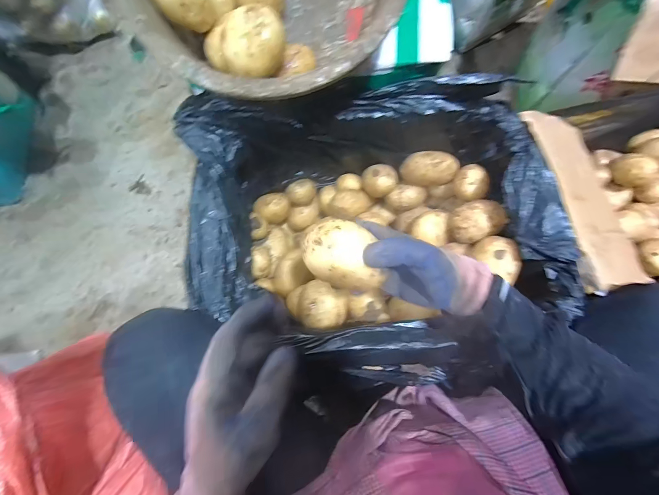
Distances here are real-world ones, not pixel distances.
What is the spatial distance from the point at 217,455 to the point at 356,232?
21.1cm

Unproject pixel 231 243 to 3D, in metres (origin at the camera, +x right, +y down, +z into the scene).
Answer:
(-0.131, -0.005, 0.394)

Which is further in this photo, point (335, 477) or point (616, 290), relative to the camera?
point (616, 290)

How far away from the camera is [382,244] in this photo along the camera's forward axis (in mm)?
279

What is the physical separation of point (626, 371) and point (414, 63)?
1.584 feet

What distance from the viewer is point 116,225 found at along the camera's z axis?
75.7 centimetres

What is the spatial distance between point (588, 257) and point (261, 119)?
0.491 meters

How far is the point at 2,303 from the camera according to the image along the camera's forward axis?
692mm

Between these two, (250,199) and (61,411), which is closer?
(61,411)

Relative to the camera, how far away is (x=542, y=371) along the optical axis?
0.263 m

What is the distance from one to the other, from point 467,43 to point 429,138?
2.276 ft

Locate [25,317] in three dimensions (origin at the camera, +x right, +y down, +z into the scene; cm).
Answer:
(-71.4, 16.6, 69.3)

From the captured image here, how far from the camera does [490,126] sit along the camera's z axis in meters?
0.461

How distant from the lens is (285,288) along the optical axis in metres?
0.527

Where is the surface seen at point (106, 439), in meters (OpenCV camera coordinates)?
(-0.251, 0.216, 0.330)

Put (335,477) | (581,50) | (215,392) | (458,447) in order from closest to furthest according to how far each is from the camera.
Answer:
(215,392), (335,477), (458,447), (581,50)

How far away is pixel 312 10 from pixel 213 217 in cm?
36.6

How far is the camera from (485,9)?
0.852 meters

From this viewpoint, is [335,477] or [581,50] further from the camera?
[581,50]

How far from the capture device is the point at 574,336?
0.264m

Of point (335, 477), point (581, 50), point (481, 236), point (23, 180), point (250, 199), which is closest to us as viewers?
point (335, 477)

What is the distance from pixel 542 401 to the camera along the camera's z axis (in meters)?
0.271

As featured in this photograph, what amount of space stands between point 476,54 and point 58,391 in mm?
1347
